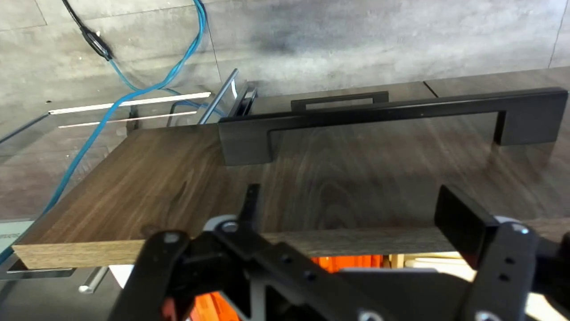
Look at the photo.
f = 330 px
How far from the camera would you say the spot at pixel column 39, row 80 is?
Options: 100.1 centimeters | 64.3 centimeters | 41.3 centimeters
Answer: 100.1 centimeters
camera to the spot at pixel column 144, row 48 distance pls
Options: 93.0 centimeters | 201.3 centimeters | 63.2 centimeters | 136.8 centimeters
Answer: 93.0 centimeters
The spot at pixel column 212, row 296 or the spot at pixel column 248, row 51, farther from camera?
Options: the spot at pixel column 212, row 296 | the spot at pixel column 248, row 51
Answer: the spot at pixel column 248, row 51
